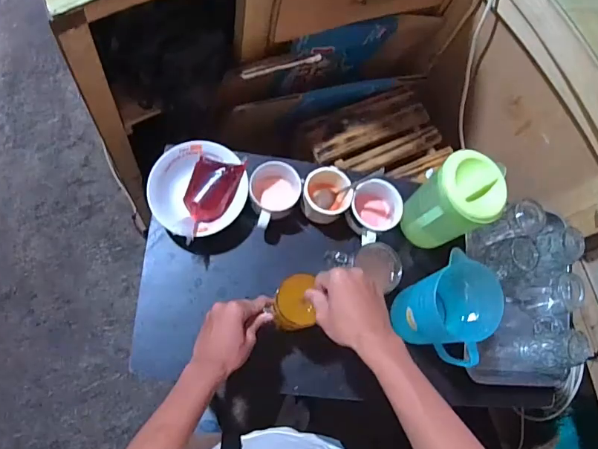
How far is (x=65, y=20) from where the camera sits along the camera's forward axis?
510 mm

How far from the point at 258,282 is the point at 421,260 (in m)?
0.293

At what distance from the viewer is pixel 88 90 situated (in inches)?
26.28

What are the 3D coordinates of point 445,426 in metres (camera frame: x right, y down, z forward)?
(0.150, 0.197, 0.410)

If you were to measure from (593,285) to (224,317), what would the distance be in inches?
32.41

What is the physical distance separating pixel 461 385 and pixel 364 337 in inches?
14.60

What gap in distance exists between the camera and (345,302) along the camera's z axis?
51.3cm

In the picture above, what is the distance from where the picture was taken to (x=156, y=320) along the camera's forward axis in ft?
2.301

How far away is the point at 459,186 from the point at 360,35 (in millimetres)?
439

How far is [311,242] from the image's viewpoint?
2.520 feet

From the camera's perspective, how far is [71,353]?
1.250 m

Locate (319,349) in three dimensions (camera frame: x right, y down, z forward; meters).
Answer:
(0.035, 0.204, 0.728)

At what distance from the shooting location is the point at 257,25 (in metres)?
0.735

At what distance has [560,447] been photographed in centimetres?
124.6

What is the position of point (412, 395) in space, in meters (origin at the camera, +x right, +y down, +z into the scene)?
(0.119, 0.172, 0.437)

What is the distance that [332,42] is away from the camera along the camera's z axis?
0.883 meters
